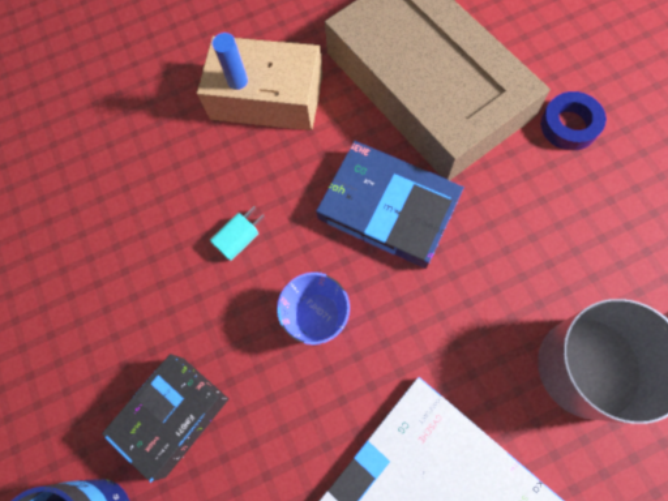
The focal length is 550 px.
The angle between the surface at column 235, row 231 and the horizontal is 0 deg.
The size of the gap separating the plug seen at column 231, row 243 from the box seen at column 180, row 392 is 4 in.
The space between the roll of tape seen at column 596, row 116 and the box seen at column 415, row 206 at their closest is 4 in.
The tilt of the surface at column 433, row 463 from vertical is 90 deg.
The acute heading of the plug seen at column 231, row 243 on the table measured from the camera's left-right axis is 47 deg.
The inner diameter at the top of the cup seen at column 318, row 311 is 2 in.
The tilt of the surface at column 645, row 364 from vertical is 4 deg.
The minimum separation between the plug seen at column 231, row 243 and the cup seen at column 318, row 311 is 3 in.
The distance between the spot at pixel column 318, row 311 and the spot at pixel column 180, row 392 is 5 in.
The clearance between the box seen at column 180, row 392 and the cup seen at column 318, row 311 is 3 in.
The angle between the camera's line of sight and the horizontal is 73 deg.
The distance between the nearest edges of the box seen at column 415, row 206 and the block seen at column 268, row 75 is 2 in.
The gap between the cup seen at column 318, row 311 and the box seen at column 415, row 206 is 2 in.
